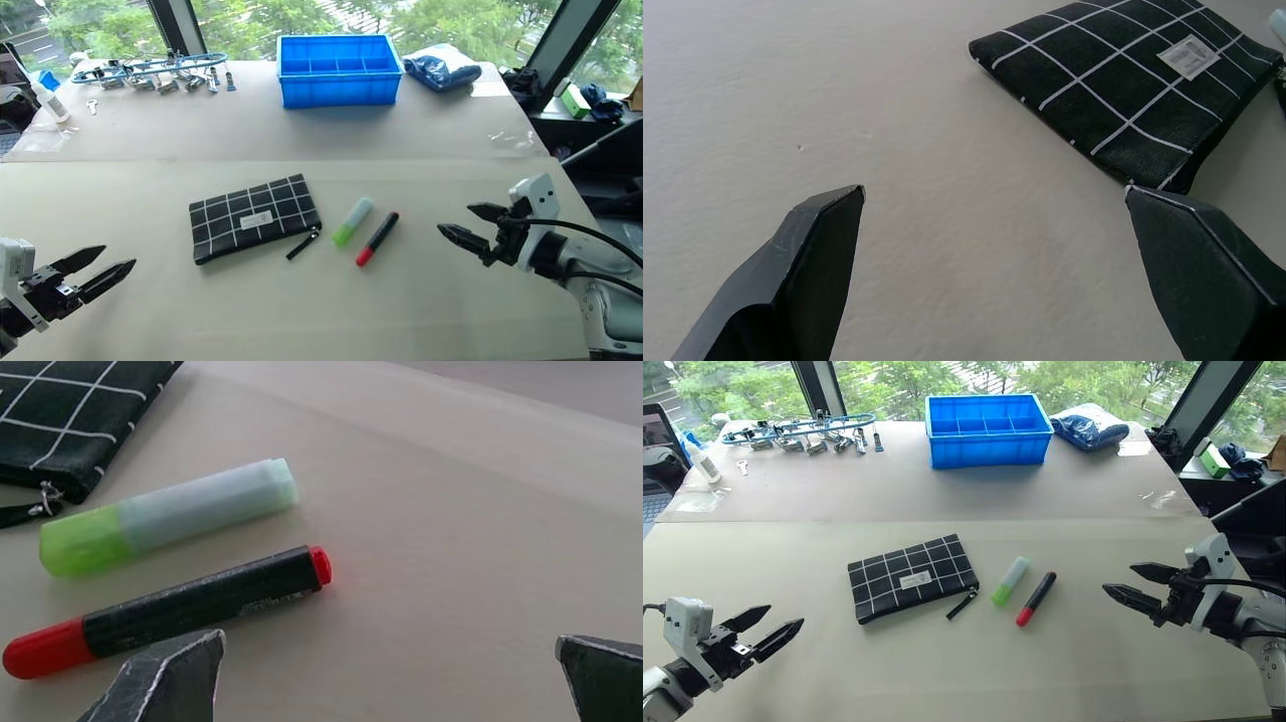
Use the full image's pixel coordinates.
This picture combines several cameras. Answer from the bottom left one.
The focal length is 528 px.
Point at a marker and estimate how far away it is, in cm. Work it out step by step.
Pixel: (173, 611)
Opposite edges: (4, 666), (329, 562)
Apparent size = sqrt((329 - 4)^2 + (666 - 562)^2) = 341 px
Real size ≈ 11.9 cm
Depth = focal length * real size / apparent size = 528 * 11.9 / 341 = 18.4 cm
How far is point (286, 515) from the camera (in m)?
0.218
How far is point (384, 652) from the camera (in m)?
0.174
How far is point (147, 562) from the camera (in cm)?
21.2
